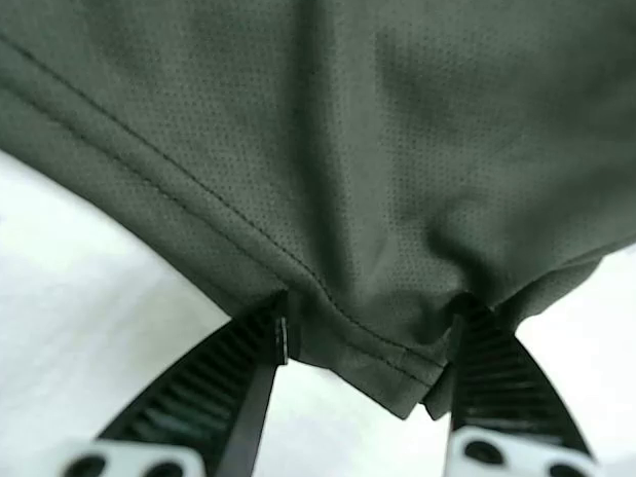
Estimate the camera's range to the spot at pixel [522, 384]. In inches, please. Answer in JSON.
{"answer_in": 3.6}
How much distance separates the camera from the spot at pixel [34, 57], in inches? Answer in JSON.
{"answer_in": 3.9}
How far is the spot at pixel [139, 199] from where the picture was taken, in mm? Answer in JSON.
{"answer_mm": 114}
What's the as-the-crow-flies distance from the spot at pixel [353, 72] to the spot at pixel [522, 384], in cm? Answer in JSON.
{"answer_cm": 7.4}
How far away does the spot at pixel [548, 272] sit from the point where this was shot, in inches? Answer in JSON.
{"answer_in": 5.1}
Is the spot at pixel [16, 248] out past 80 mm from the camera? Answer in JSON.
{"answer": true}
